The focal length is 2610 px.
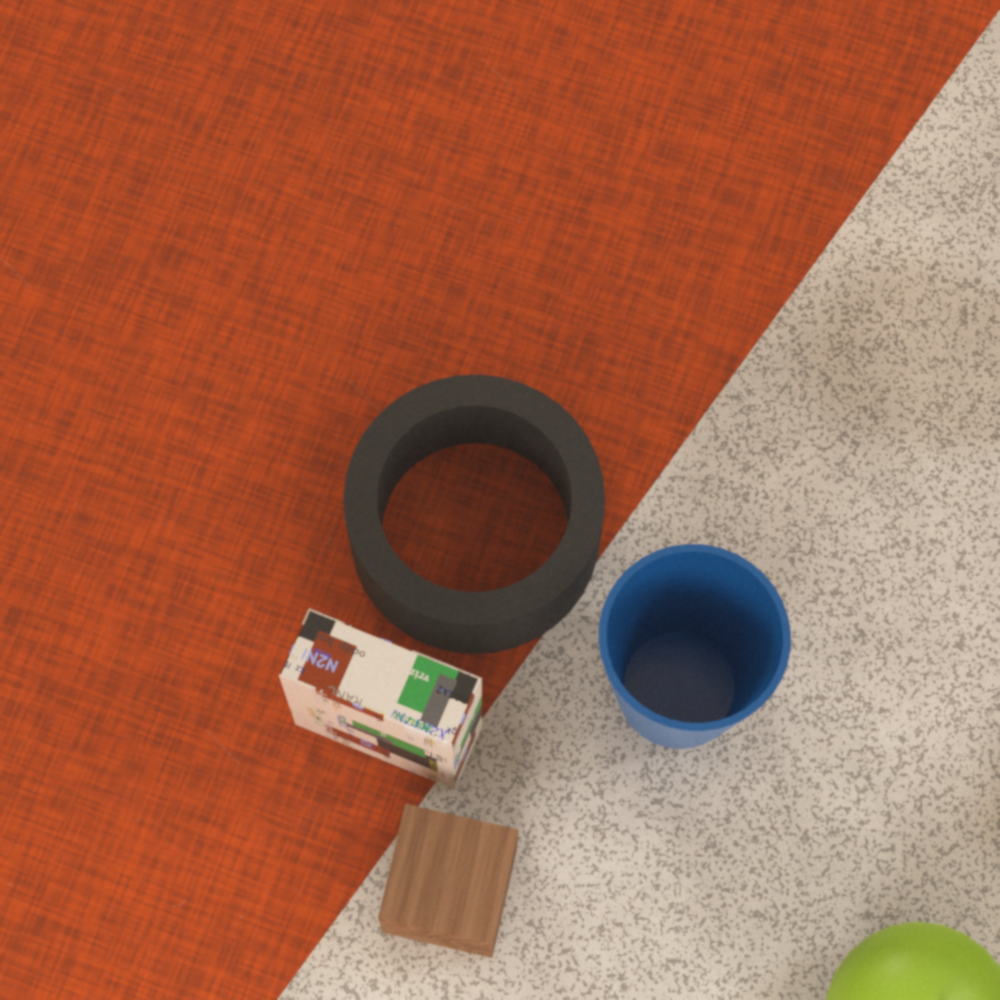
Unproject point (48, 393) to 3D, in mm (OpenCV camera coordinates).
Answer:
(-187, -44, 1080)

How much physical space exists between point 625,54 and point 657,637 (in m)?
0.260

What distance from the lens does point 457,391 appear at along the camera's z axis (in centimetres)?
103.0

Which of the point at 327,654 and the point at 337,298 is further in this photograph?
the point at 337,298

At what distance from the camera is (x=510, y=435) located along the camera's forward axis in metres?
1.055

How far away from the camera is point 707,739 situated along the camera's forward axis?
100.8cm

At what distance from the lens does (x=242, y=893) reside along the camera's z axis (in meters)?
1.020

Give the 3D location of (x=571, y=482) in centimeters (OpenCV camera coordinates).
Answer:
(2.8, -0.7, 101.9)

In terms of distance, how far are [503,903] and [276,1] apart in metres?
0.406

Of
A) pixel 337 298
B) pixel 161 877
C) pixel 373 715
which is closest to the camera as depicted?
pixel 373 715

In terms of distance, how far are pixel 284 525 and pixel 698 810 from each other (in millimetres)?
203

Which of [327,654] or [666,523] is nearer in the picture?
[327,654]

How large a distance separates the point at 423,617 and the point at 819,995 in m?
0.212

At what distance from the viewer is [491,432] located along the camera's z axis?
1.059 m

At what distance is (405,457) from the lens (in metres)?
1.052

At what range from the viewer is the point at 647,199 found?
1.107 m

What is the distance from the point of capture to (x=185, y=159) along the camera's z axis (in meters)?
1.111
